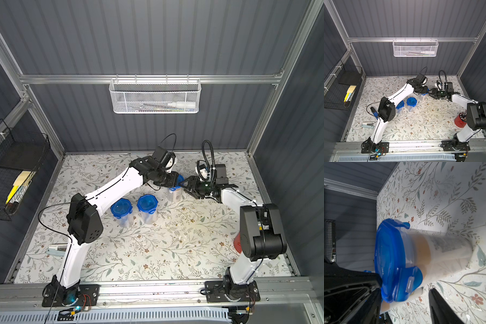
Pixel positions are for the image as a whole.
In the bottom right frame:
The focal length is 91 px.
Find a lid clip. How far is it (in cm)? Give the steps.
Position in the image: (412, 278)
Opposite edges: (406, 299), (412, 266)
Span in the image = √((412 − 406)² + (299 − 266)²) = 34 px
Actual span ≈ 3.1 cm
Depth = focal length × actual span ÷ span in the image = 91 × 3.1 ÷ 34 = 8.3 cm
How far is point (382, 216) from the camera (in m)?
0.615
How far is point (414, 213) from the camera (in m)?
0.307
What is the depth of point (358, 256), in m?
0.741
